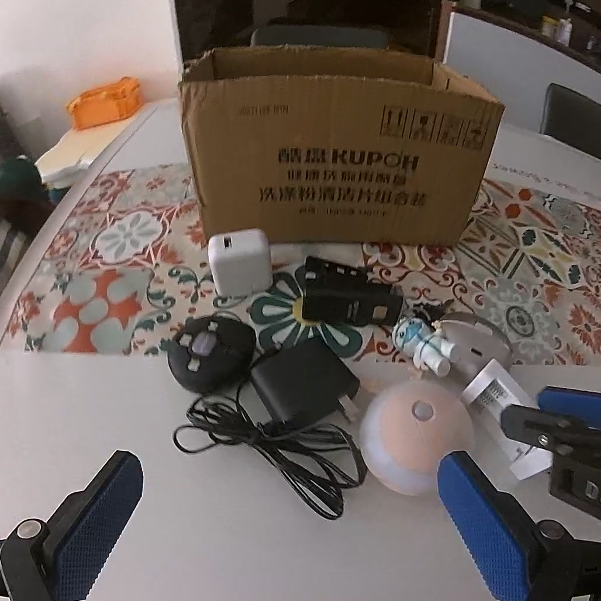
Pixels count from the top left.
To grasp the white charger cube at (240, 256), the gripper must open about 4.3 cm.
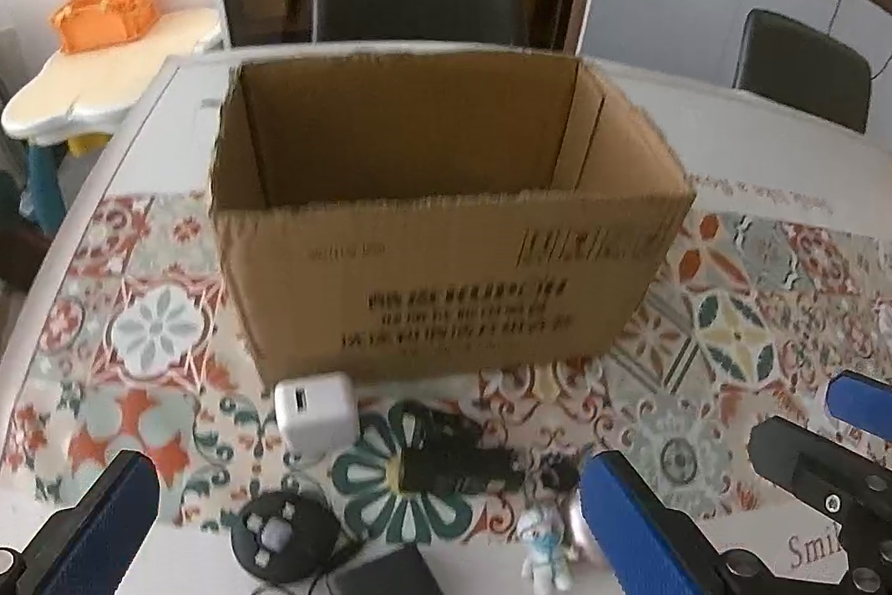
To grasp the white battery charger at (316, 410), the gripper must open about 4.4 cm.
